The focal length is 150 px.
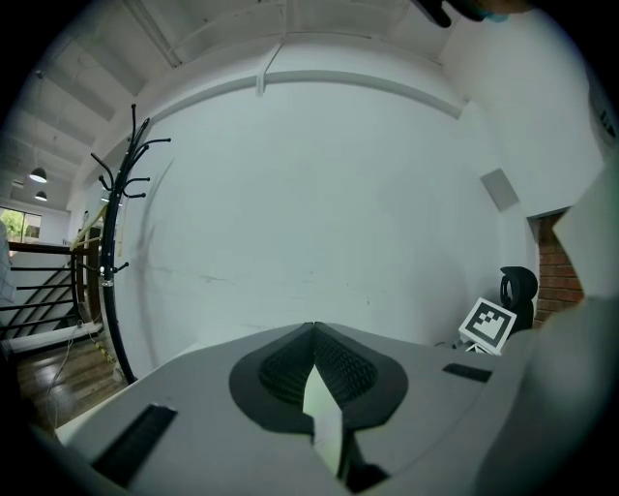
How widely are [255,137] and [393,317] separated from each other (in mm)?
920

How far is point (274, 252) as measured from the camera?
0.490 metres

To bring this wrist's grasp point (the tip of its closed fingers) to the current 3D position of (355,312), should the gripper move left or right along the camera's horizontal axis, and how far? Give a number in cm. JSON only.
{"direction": "right", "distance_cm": 14.1}

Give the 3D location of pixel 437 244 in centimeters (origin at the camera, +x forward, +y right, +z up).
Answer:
(47.4, 49.7, 1.4)

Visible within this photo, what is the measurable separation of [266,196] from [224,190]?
0.189 meters

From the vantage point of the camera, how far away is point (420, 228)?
481 mm

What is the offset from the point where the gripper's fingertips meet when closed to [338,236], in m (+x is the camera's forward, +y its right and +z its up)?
(0.377, 0.084, 0.091)

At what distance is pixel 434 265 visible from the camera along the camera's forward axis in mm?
468

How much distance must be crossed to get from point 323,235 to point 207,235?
1.478 ft

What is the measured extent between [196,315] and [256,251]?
15.28 inches

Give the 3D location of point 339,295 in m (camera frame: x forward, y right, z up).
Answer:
(0.472, 0.095, -0.160)

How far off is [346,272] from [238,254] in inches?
15.17

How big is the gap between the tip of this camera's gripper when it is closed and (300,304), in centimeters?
39.1

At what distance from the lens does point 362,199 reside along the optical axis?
19.47 inches

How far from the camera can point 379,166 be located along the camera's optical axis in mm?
503

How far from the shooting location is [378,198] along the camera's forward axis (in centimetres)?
49.3

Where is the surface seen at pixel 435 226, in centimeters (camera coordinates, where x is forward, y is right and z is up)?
(48.0, 49.6, 8.8)

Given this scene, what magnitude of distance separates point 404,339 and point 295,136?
92.6 centimetres

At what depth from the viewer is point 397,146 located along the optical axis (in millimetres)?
509

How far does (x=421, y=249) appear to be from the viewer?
0.475 m

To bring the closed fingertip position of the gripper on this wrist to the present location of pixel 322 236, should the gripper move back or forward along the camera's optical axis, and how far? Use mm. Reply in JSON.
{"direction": "forward", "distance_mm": 379}

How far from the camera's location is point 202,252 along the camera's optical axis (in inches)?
19.72
